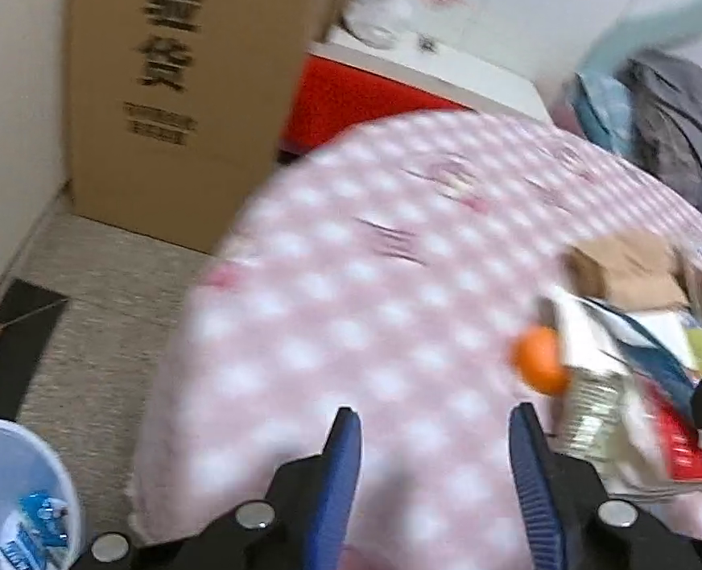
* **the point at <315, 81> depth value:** 115 cm.
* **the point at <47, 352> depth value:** 83 cm.
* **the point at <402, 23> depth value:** 116 cm.
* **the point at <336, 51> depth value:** 112 cm.
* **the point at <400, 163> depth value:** 28 cm.
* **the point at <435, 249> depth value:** 24 cm.
